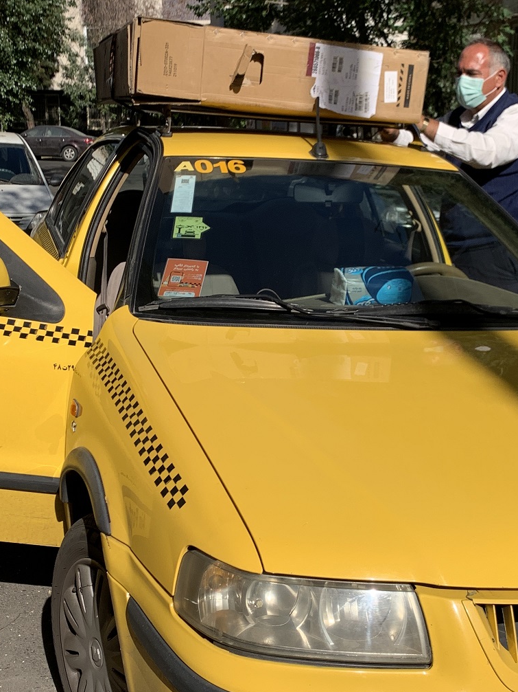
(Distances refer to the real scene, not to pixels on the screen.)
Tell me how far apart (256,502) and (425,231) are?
1968 mm

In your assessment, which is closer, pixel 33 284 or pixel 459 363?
pixel 459 363

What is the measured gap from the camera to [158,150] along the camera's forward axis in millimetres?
3761

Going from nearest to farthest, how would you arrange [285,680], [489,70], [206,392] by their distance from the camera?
[285,680] < [206,392] < [489,70]

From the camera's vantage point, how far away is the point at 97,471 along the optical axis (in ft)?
9.26

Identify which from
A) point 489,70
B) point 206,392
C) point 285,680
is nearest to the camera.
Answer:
point 285,680

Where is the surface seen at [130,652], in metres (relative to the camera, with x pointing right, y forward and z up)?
(-0.29, 2.43, -0.69)

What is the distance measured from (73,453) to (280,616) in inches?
46.1

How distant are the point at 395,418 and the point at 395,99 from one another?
1971 mm

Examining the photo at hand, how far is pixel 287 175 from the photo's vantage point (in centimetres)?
375

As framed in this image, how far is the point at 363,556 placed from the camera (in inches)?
81.6

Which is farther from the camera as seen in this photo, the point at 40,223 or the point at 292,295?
the point at 40,223

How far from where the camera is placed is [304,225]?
3.68 meters

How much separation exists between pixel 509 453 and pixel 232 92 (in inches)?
80.4

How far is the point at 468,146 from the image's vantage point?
509 centimetres

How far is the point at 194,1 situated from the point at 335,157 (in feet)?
143

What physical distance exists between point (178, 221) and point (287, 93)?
863 millimetres

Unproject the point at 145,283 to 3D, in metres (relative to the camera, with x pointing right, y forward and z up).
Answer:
(-0.35, 3.34, 0.19)

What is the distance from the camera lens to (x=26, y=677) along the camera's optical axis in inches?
135

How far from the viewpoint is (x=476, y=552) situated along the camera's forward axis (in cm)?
211

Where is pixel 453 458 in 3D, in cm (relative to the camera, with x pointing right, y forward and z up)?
(43, 240, -25)

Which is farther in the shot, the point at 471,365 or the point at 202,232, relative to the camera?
the point at 202,232

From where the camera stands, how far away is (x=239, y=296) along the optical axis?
3293mm
